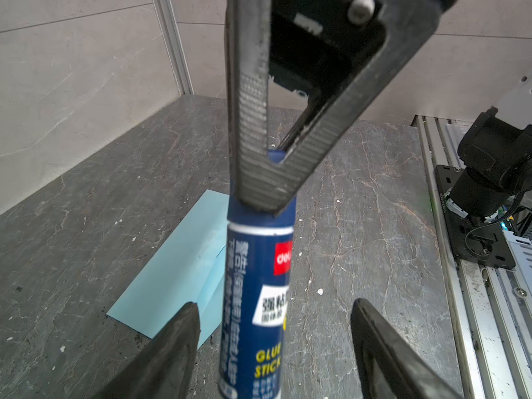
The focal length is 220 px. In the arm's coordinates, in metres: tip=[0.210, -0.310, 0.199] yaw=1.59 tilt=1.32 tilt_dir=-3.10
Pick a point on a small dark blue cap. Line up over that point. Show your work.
Small dark blue cap: at (243, 214)
Where the gripper would land: (273, 317)
Error right in the picture ≈ -0.007 m
Error up in the picture ≈ 0.012 m
Picture right, in the arm's axes = (cos(yaw), sin(yaw)) = (cos(1.59), sin(1.59)) = (-0.019, 1.000)
Picture up, in the arm's axes = (-sin(yaw), cos(yaw)) = (-1.000, -0.019)
Move = error right × picture right + error up × picture up = -0.007 × (-0.019, 1.000) + 0.012 × (-1.000, -0.019) = (-0.012, -0.007) m
New position = tip + move = (0.210, -0.310) + (-0.012, -0.007) = (0.198, -0.317) m
Distance to move = √((-0.012)² + (-0.007)²) = 0.014 m
Lined up before the move (within 0.02 m)? 0.014 < 0.02, so yes
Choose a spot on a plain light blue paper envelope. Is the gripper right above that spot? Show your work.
Plain light blue paper envelope: at (180, 277)
Where the gripper would land: (273, 317)
Error right in the picture ≈ -0.137 m
Error up in the picture ≈ 0.118 m
Picture right, in the arm's axes = (cos(yaw), sin(yaw)) = (cos(1.59), sin(1.59)) = (-0.019, 1.000)
Picture up, in the arm's axes = (-sin(yaw), cos(yaw)) = (-1.000, -0.019)
Move = error right × picture right + error up × picture up = -0.137 × (-0.019, 1.000) + 0.118 × (-1.000, -0.019) = (-0.115, -0.139) m
New position = tip + move = (0.210, -0.310) + (-0.115, -0.139) = (0.095, -0.449) m
Distance to move = √((-0.115)² + (-0.139)²) = 0.180 m
Lined up (within 0.02 m)? 0.180 ≥ 0.02, so no
